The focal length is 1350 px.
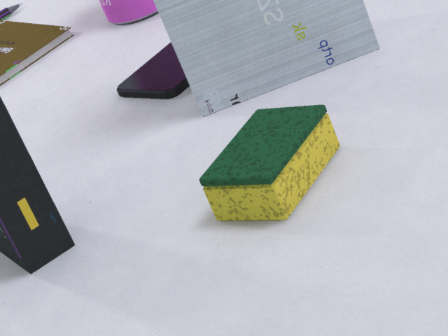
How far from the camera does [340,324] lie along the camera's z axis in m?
0.764

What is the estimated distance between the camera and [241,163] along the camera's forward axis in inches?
35.30

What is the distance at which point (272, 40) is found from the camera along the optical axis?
1.044 metres

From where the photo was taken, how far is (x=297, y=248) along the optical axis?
2.790ft

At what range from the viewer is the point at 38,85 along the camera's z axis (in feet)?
4.139

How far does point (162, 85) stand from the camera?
1131 mm

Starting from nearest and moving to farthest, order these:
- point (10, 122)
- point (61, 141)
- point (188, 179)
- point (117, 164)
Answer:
point (10, 122), point (188, 179), point (117, 164), point (61, 141)

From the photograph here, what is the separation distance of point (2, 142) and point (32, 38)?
17.95 inches

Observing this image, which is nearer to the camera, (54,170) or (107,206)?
(107,206)

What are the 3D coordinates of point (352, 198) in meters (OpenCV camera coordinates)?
(0.084, 0.020, 0.877)

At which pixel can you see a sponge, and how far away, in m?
(270, 164), 0.881 m

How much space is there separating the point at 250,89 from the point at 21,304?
0.864 ft

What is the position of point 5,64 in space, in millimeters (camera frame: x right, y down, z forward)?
(-214, -101, 1316)

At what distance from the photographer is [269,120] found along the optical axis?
3.074 feet

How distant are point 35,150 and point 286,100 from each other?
0.759ft

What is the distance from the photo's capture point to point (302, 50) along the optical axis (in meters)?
1.050

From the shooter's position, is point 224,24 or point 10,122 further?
point 224,24

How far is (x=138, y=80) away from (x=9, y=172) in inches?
10.30
